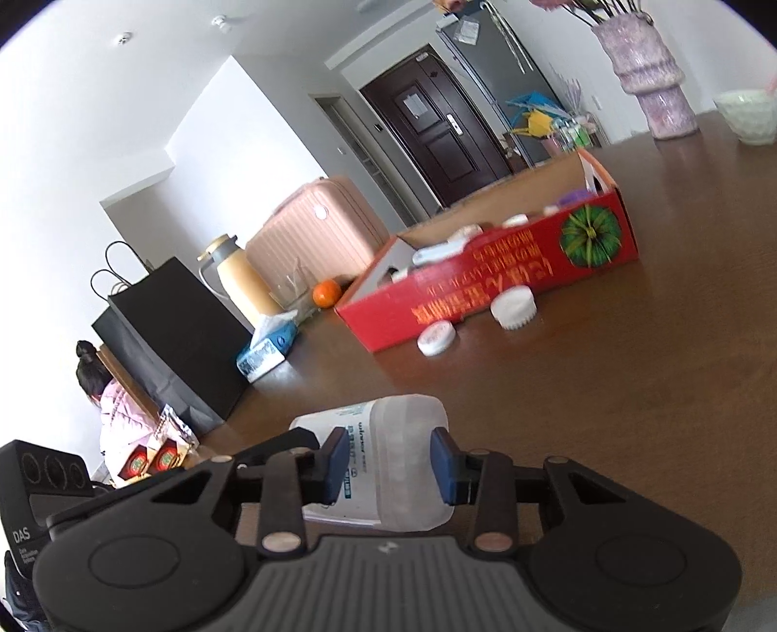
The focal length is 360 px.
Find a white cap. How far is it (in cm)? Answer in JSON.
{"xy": [514, 308], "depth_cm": 29.4}
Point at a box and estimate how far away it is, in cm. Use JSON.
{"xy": [589, 237], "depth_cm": 25.7}
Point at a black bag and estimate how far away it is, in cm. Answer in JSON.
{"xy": [174, 336], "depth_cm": 58.8}
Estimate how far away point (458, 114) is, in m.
3.863
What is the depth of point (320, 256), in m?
0.773
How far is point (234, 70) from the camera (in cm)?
218.7
